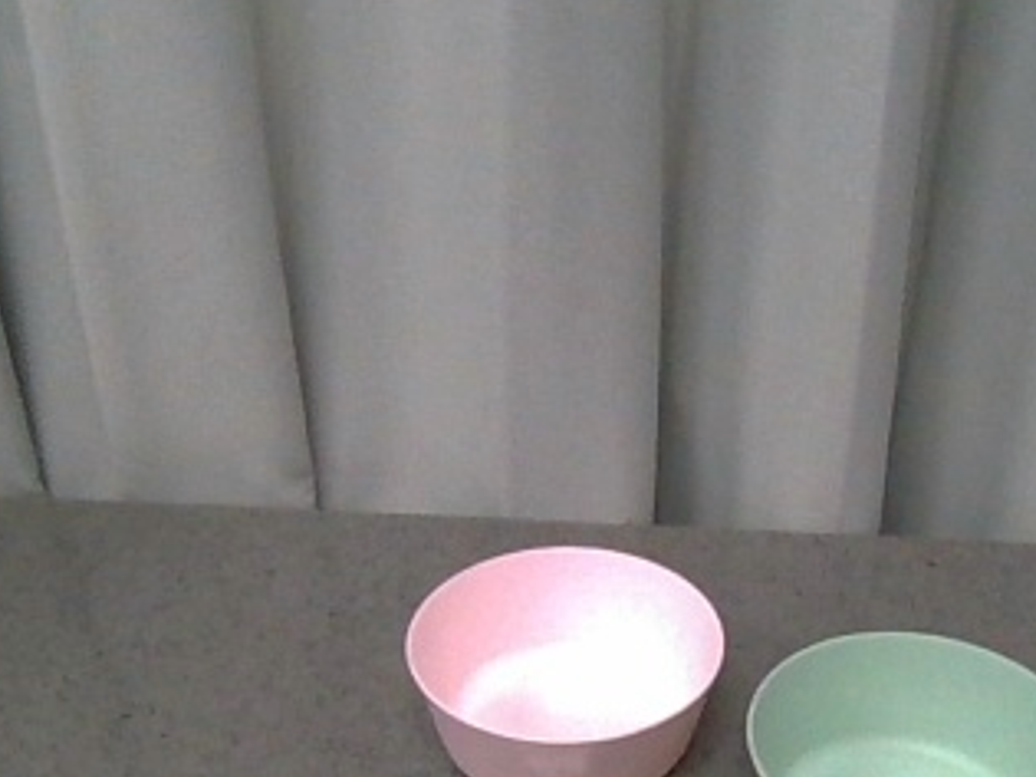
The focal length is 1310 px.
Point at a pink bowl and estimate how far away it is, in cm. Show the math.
Pixel: (564, 666)
Opposite edges: (412, 678), (715, 678)
Apparent size = 715 - 412 = 303 px
Physical size ≈ 11.3 cm
Distance from the camera = focal length · physical size / apparent size = 1310 · 11.3 / 303 = 48.9 cm
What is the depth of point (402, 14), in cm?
52.8
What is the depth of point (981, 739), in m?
0.484
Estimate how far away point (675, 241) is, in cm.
60.2
